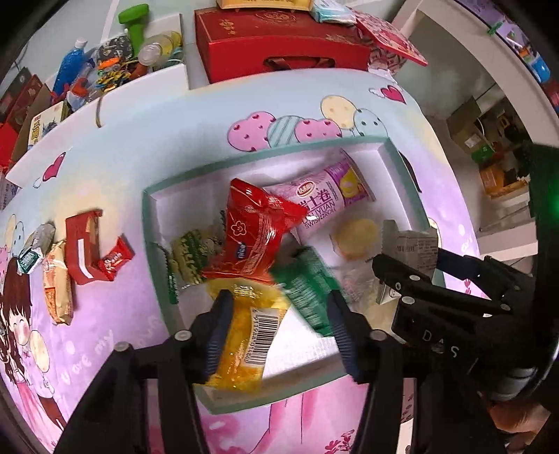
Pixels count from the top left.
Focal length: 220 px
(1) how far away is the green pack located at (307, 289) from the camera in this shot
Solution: 6.6 inches
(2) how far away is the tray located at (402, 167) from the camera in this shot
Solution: 8.6 inches
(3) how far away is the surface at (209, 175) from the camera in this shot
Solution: 7.9 inches
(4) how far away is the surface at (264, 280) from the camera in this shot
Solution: 6.8 inches
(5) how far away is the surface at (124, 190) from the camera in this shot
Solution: 7.6 inches
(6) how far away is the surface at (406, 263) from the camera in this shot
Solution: 5.4 inches
